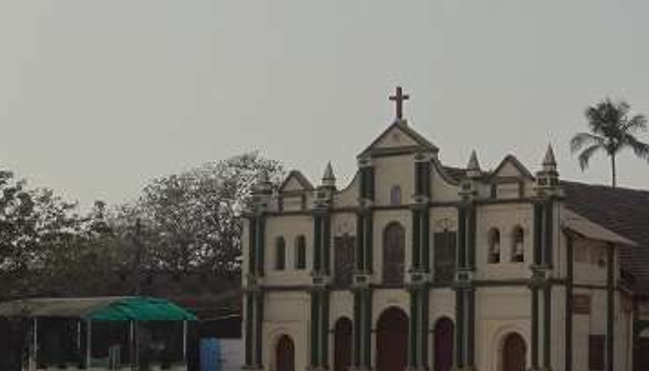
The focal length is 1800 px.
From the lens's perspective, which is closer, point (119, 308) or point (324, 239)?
point (119, 308)

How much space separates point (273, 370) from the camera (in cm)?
5987

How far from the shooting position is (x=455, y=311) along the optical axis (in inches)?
2168

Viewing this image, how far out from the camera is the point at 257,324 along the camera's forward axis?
60.2m

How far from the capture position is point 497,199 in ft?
179

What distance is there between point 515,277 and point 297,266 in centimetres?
884

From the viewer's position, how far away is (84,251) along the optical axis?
54056 millimetres

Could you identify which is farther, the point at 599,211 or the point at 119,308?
the point at 599,211

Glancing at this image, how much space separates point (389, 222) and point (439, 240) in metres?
2.02

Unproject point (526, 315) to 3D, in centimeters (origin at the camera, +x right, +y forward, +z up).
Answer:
(596, 5334, -384)

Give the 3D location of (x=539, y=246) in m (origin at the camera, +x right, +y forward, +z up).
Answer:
(6.32, 53.33, -1.80)

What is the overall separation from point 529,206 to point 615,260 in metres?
3.96

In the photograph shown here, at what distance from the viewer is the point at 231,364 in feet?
217

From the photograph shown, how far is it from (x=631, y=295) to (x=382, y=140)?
30.1 ft

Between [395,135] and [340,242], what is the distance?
4.09 meters

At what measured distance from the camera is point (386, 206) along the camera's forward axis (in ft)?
188

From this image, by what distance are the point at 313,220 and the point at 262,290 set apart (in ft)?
9.96

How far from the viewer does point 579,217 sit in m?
54.8

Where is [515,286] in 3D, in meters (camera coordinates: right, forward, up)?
(5.68, 53.77, -3.01)

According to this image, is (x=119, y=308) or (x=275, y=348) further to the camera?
(x=275, y=348)

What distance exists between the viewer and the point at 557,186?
175 feet
